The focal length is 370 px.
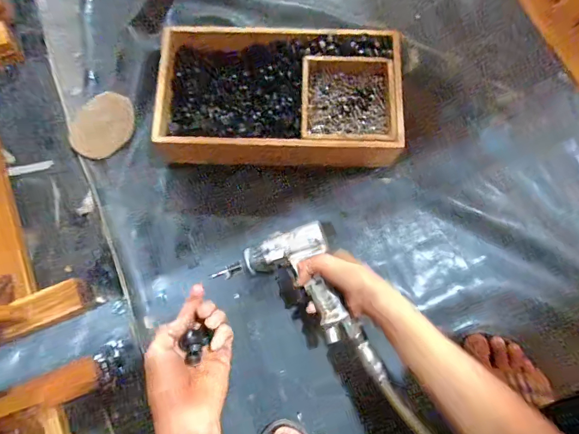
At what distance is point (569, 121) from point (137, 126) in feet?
2.366

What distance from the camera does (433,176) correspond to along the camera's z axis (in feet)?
1.974

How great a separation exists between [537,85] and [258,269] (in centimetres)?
55.8

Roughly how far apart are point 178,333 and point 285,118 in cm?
34.9

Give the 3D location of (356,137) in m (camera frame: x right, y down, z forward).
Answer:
(0.099, -0.118, 0.548)

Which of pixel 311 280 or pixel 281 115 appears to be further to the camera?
pixel 281 115

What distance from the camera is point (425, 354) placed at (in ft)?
1.301

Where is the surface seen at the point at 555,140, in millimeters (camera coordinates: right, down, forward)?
(447, -129, 622)

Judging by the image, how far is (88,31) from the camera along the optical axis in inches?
26.07

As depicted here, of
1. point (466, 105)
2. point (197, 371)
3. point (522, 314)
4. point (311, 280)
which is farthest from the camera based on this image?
point (466, 105)

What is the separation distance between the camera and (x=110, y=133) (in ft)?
1.964

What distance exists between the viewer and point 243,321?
562 millimetres

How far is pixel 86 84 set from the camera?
0.640 metres

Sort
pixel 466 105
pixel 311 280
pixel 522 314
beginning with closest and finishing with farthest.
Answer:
pixel 311 280
pixel 522 314
pixel 466 105

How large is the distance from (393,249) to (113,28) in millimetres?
632

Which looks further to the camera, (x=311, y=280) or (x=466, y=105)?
(x=466, y=105)

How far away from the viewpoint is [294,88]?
22.96 inches

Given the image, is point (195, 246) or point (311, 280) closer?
point (311, 280)

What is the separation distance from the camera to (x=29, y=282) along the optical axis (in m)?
0.544

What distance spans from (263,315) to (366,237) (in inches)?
8.13

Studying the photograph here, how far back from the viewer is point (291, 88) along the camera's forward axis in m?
0.585

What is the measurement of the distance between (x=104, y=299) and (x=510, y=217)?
63.7 centimetres

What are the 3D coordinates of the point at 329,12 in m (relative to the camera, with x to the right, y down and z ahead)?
(0.074, -0.385, 0.696)
